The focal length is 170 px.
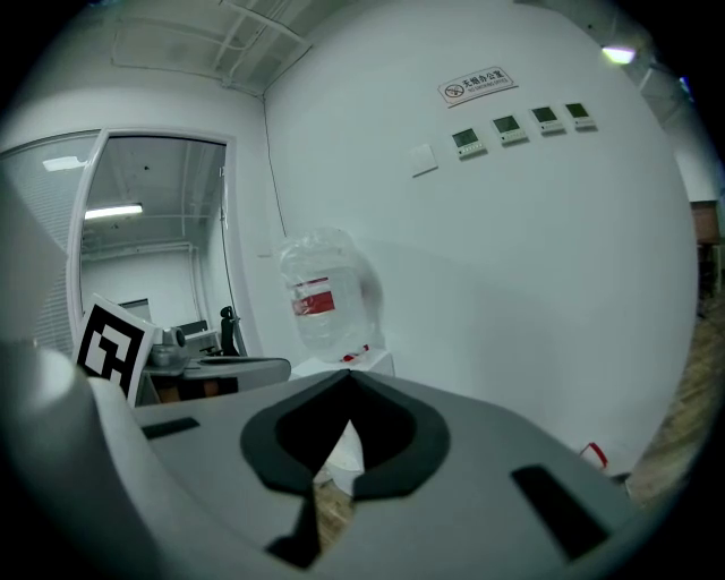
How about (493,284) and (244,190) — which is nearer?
(493,284)

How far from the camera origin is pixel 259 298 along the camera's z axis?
93.1 cm

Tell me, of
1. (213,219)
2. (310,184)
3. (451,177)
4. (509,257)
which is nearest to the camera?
(509,257)

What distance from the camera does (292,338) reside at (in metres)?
1.009

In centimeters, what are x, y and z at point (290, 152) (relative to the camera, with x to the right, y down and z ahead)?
(-38.8, -79.5, 79.5)

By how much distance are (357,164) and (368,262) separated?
38.3cm

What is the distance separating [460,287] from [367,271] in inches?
12.64

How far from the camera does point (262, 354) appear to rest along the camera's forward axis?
2.949ft

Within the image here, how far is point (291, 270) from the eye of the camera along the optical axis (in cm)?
48.6

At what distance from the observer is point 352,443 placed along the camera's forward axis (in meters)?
0.460

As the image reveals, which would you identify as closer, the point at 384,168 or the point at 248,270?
the point at 384,168

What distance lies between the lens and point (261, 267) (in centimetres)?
94.9

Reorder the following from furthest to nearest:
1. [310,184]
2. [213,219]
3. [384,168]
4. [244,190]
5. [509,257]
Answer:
[213,219]
[244,190]
[310,184]
[384,168]
[509,257]

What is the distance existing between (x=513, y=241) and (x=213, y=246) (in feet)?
12.711

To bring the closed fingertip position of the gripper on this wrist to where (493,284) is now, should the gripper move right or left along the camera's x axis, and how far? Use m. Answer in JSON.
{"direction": "right", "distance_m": 0.370}

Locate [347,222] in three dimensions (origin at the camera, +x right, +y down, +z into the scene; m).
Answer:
(-0.042, -0.265, 0.645)

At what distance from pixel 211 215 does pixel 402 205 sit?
3901 millimetres

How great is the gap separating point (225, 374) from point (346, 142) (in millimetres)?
826

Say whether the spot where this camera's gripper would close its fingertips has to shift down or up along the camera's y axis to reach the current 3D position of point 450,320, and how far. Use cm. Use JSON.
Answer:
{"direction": "down", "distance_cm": 3.8}

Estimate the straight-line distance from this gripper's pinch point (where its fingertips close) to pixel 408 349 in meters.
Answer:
0.531

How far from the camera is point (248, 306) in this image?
889mm

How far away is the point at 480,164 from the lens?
343mm

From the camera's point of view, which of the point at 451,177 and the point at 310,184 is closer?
the point at 451,177

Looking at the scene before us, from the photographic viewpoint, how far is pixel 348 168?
59.5 centimetres

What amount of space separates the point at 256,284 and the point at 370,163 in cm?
86.6

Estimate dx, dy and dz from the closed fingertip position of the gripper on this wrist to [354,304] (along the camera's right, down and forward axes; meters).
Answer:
(-0.005, -0.009, 0.417)

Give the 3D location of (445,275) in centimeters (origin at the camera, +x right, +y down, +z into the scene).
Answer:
(25.6, -4.1, 46.7)
